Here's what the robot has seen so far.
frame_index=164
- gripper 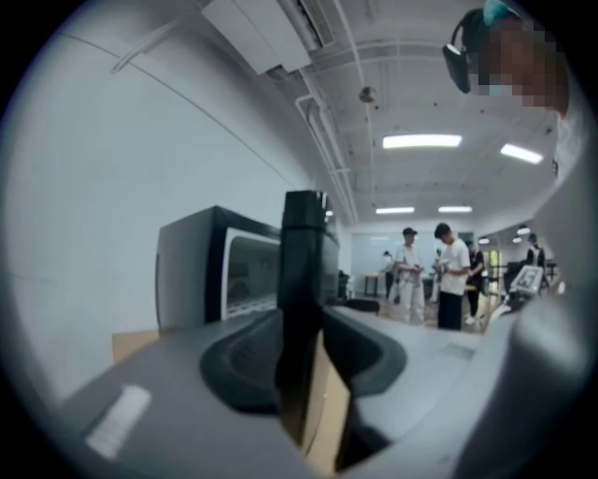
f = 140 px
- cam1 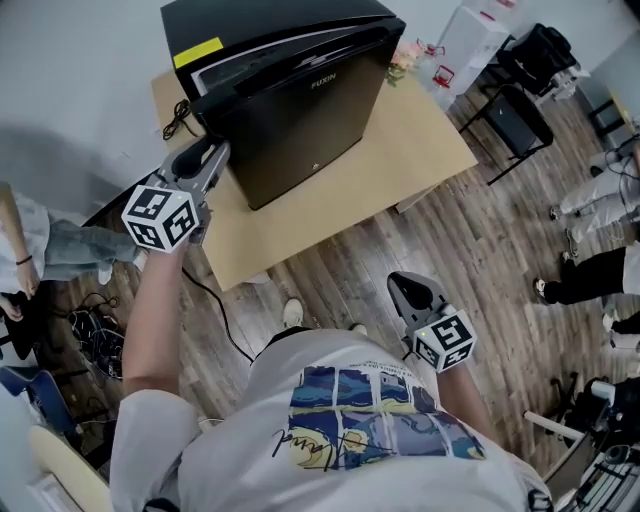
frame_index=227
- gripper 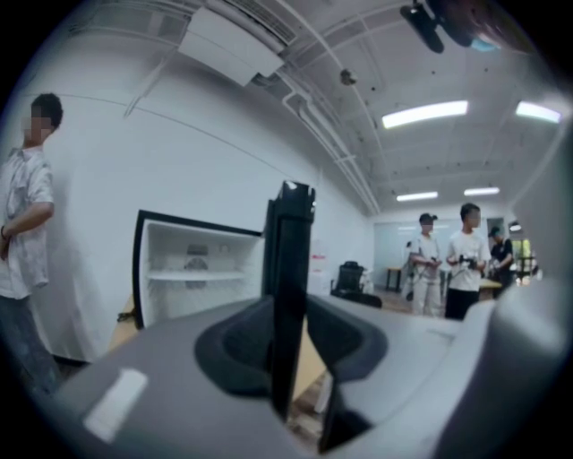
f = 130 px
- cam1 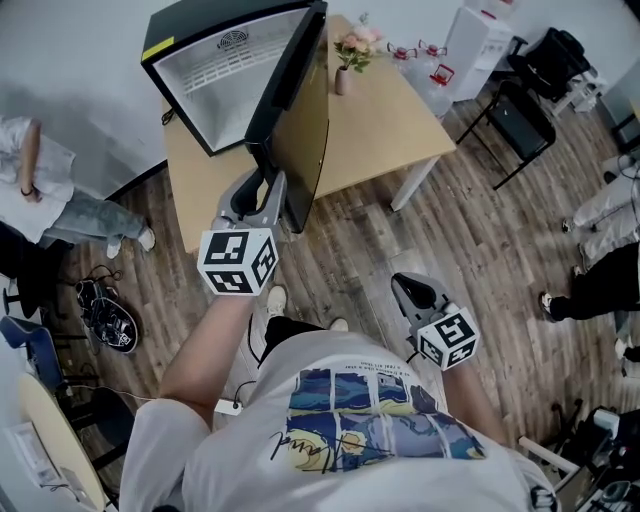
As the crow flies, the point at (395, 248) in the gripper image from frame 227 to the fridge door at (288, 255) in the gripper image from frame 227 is 17.5 ft.
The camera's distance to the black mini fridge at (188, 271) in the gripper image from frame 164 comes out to 0.5 ft.
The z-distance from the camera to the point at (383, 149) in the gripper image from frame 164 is 8.7 ft.
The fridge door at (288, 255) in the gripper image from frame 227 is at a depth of 0.4 ft.
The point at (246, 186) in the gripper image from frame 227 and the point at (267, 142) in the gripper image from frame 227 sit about 2.3 ft from each other.
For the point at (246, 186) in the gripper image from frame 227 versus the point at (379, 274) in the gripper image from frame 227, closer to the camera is the point at (246, 186) in the gripper image from frame 227.
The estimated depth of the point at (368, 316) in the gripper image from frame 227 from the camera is 0.2 ft.
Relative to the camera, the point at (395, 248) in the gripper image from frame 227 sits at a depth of 12.7 ft.
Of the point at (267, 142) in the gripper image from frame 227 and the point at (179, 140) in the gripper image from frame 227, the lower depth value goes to the point at (179, 140) in the gripper image from frame 227.
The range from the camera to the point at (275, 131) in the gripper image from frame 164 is 4.9 ft.
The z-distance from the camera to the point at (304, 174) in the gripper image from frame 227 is 6.8 ft.
